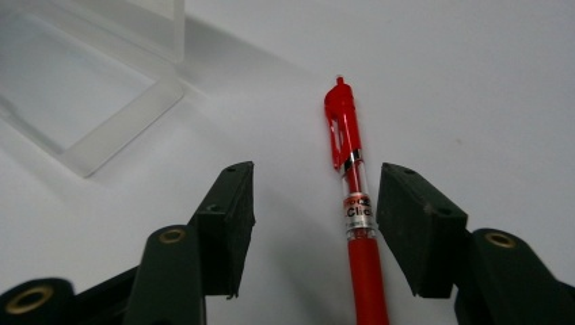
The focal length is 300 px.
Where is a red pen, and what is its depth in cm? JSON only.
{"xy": [370, 308], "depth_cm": 10.8}
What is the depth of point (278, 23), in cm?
20.9
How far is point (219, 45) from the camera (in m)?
0.196
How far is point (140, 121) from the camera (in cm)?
16.2
